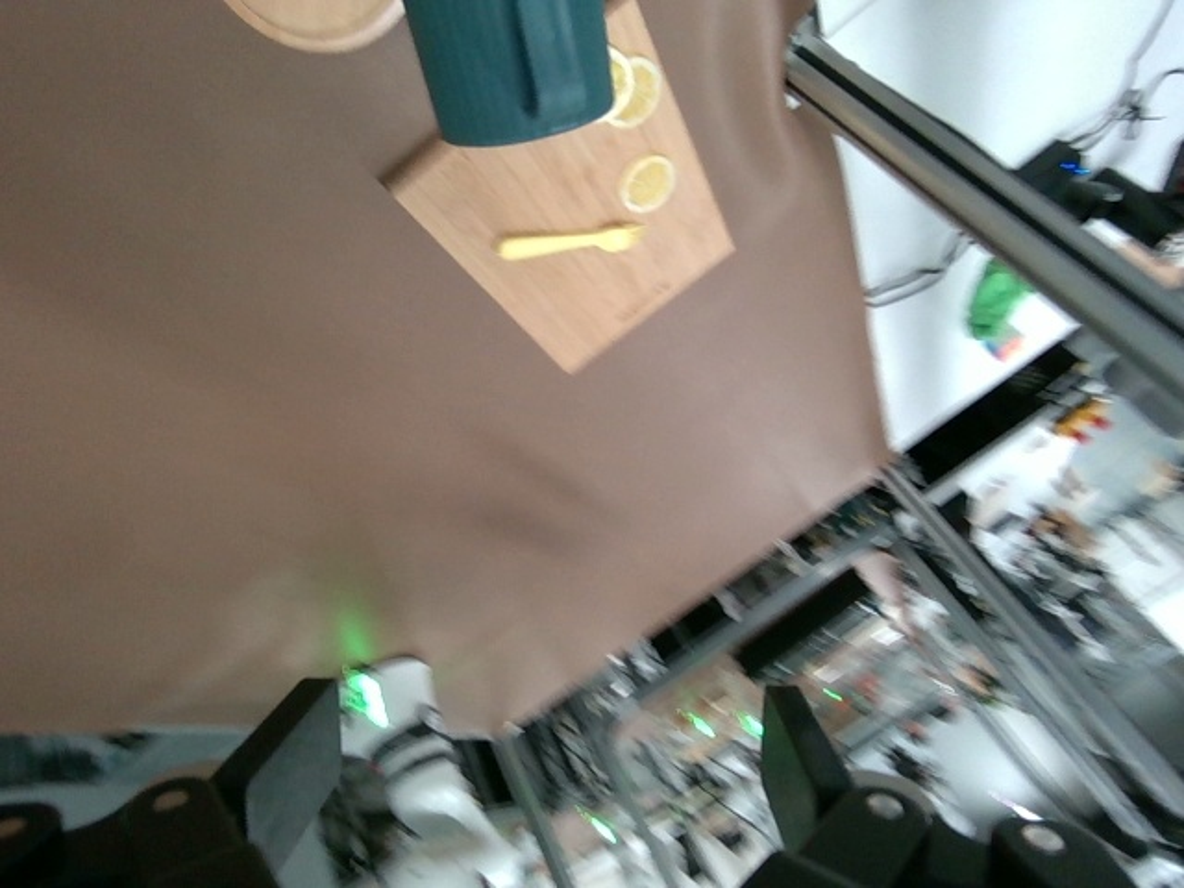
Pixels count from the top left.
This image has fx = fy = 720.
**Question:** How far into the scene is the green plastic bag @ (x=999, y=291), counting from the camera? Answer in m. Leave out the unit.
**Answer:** 1.229

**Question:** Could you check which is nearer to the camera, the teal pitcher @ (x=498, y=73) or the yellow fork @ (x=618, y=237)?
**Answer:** teal pitcher

